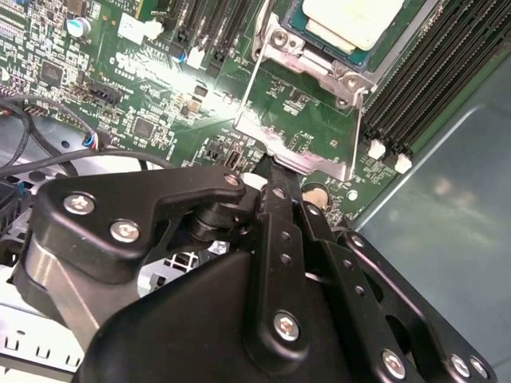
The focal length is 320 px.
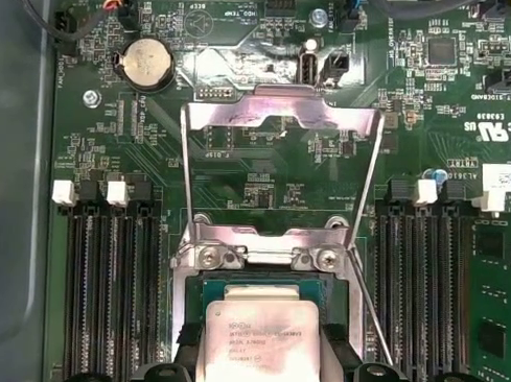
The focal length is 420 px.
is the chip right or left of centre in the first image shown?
left
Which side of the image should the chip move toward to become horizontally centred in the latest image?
left
